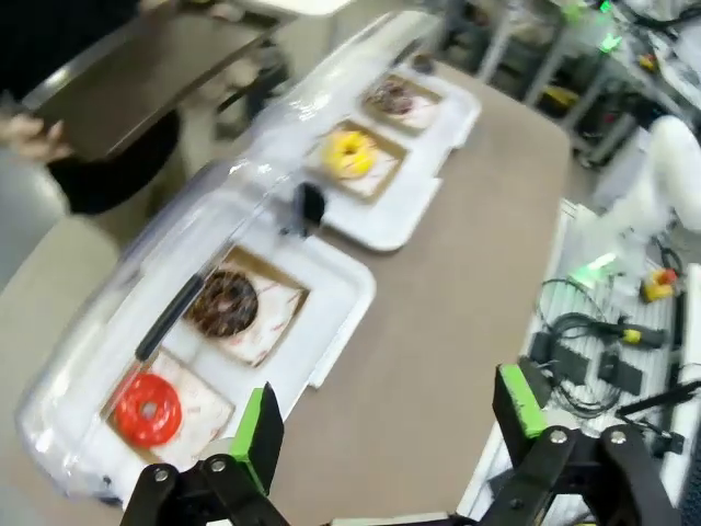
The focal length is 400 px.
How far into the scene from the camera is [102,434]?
42.0cm

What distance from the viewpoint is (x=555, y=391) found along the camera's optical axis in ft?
2.234

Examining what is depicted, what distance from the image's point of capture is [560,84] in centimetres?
216.8

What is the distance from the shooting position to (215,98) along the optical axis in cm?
157.8

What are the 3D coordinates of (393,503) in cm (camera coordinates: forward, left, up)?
(45.0, -5.8, -30.4)

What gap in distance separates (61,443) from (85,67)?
536 mm

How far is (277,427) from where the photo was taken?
0.132 meters

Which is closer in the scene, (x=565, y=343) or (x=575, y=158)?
(x=565, y=343)

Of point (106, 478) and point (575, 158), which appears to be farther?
point (575, 158)

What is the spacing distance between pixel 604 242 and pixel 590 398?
0.344 metres

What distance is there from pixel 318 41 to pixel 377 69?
6.813ft

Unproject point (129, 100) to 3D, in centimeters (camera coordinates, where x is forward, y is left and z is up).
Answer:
(45.1, 29.9, 22.9)

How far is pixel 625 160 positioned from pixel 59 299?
282.4cm

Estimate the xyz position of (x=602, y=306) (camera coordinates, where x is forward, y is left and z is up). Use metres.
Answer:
(0.788, -0.588, -0.088)

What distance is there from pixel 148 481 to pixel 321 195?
491 millimetres

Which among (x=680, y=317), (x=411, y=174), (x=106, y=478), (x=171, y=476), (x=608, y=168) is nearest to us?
(x=171, y=476)

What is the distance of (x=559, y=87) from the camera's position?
6.850 ft

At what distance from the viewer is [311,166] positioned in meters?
0.632

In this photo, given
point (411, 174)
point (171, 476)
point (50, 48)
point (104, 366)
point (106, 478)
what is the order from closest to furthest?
point (171, 476) < point (104, 366) < point (106, 478) < point (50, 48) < point (411, 174)

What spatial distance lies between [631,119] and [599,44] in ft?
1.594

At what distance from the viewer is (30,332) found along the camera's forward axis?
1233mm

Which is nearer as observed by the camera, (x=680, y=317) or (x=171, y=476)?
(x=171, y=476)

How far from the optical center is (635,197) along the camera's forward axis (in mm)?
661
